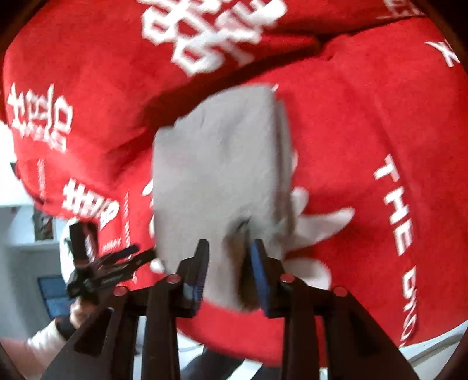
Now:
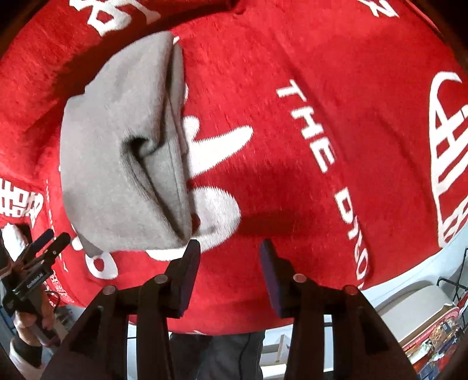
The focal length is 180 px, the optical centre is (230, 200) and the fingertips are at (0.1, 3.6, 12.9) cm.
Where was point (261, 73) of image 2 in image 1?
[360, 146]
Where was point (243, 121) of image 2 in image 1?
[346, 202]
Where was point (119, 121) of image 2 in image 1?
[229, 193]
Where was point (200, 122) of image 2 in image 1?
[307, 196]
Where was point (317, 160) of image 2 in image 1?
[397, 243]
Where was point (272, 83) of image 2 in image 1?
[371, 160]
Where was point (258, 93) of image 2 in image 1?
[359, 170]
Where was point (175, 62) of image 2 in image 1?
[282, 130]
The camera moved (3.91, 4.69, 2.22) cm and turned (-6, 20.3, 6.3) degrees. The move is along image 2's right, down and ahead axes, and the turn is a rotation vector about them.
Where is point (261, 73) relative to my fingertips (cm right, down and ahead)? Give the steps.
Same point in image 1: (360, 146)
Lens distortion: too large to triangulate
Depth by eye: about 14.1 cm
Right of the camera: about 2.9 cm
Down from the camera: about -12.3 cm
Offset = (right, down, depth) - fingertips = (2.9, -12.3, 14.1) - (0.1, 3.6, 12.9) = (2.8, -15.9, 1.2) cm
Between the fingers? no
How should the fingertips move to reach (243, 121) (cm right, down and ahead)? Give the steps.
Same point in image 1: (346, 202)
Lens distortion: too large to triangulate
Depth by eye: about 15.0 cm
Right of the camera: about 1.1 cm
Down from the camera: about -7.1 cm
Offset = (right, down, depth) - fingertips = (1.1, -7.1, 15.0) - (0.1, 3.6, 12.9) = (1.0, -10.7, 2.1) cm
Between the fingers? no
